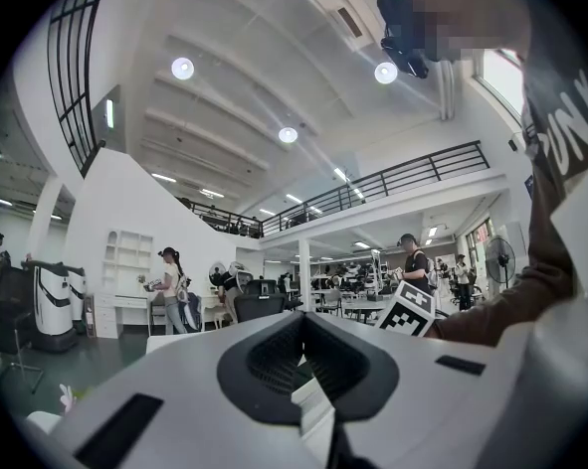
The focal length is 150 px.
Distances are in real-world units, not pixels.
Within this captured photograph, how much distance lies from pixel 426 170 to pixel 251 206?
6062mm

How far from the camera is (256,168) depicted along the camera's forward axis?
512.6cm

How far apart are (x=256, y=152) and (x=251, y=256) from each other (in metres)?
3.727

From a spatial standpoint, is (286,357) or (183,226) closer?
(286,357)

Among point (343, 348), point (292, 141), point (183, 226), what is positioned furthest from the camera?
point (292, 141)

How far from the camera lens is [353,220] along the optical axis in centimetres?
351.4

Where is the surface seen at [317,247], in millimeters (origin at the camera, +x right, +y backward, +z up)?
(819, -5083, -461)

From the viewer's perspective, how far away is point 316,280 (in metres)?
4.071

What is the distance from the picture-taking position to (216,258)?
337.1 centimetres

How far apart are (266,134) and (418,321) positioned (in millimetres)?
4909

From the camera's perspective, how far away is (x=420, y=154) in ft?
9.275

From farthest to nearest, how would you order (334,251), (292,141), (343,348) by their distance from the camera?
(334,251) > (292,141) > (343,348)

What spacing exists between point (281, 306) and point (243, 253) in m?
4.321

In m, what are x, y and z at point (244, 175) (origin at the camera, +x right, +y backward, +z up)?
(-1.899, -5.415, 2.266)

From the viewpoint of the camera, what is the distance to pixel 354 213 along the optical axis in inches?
135.49

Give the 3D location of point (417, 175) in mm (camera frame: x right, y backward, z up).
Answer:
(2881, -2800, 1428)

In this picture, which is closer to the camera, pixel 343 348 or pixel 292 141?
pixel 343 348

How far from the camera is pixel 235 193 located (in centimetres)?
615.4

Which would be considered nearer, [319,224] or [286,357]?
[286,357]

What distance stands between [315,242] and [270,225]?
2.037m

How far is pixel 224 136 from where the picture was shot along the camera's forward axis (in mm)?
3935

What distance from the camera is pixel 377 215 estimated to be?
10.355 ft

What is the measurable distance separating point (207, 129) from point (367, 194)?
499.2cm
